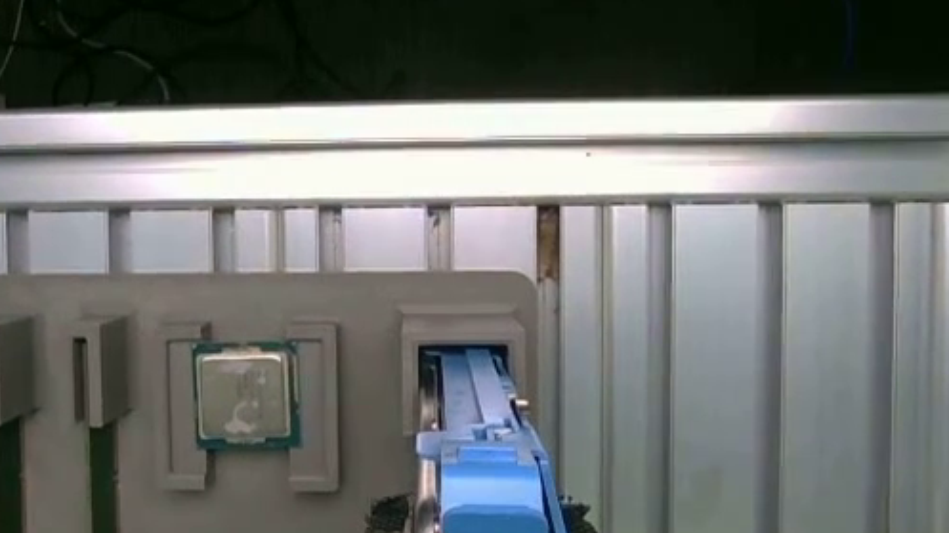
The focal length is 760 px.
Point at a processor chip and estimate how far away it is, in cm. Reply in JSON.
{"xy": [243, 383], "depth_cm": 26.1}
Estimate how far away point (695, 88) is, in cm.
109.3
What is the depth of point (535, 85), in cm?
109.7
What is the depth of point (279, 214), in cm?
27.9
